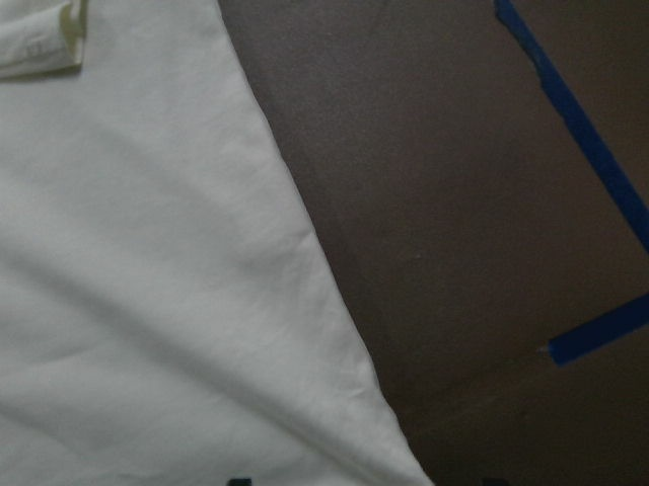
camera to pixel (212, 43) distance pls
Roughly is fine. Write numbers in words.
two hundred twenty-three millimetres
depth from camera for pixel (286, 375)
Roughly is fine. Write numbers in words.
one hundred seventy-eight millimetres
Estimate the camera's range to pixel (544, 111). Roughly is fine. Write numbers in words.
two hundred four millimetres
Give me the direct distance from pixel (304, 108) to pixel (212, 43). Roughly is fine. Write numbers in words.
fifty-seven millimetres
What's the depth of pixel (232, 174) in this frame? Roughly is fine. Write numbers in words.
two hundred three millimetres
